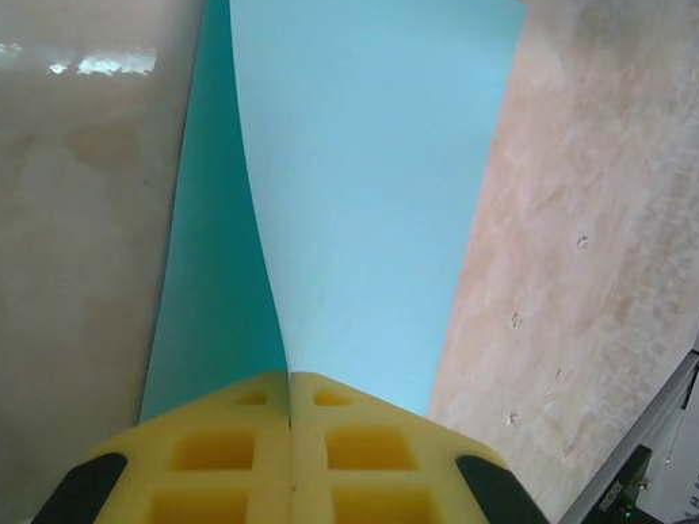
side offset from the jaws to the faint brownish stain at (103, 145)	Left: 2.6 cm.
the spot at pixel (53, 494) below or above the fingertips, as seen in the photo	Below.
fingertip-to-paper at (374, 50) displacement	Right: 1.6 cm, up: 5.3 cm, forward: 3.7 cm.
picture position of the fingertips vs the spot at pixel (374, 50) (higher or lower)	Lower.
